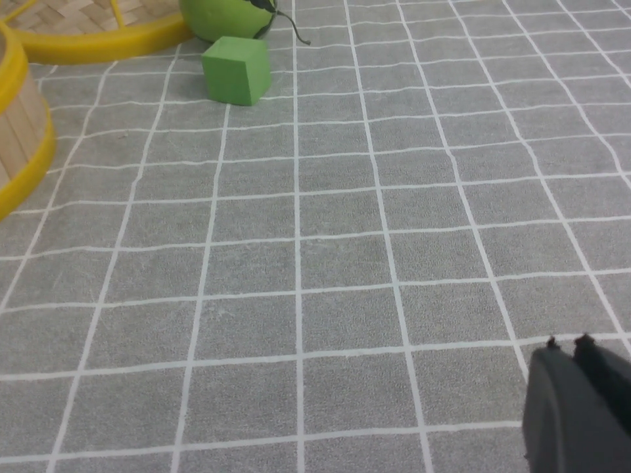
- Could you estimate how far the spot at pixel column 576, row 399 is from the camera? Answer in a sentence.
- Measured from the camera, the spot at pixel column 576, row 399 is 3.6 inches away.
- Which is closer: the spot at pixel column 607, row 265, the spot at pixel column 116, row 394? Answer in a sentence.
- Out of the spot at pixel column 607, row 265 and the spot at pixel column 116, row 394, closest to the camera is the spot at pixel column 116, row 394.
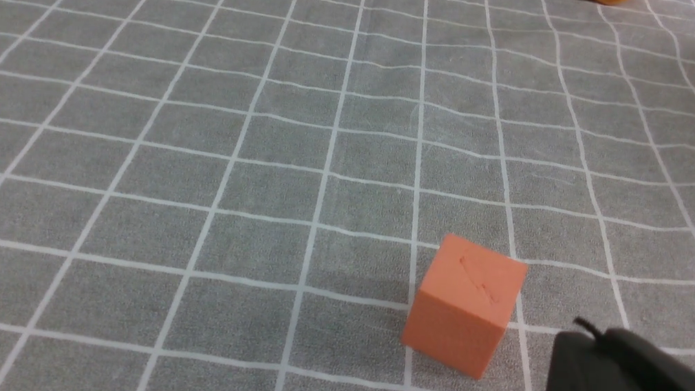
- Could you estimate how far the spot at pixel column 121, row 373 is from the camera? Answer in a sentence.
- Measured from the camera, the spot at pixel column 121, row 373 is 8.5 inches away.
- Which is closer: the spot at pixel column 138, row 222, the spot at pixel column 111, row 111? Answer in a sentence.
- Out of the spot at pixel column 138, row 222 and the spot at pixel column 111, row 111, closest to the camera is the spot at pixel column 138, row 222.
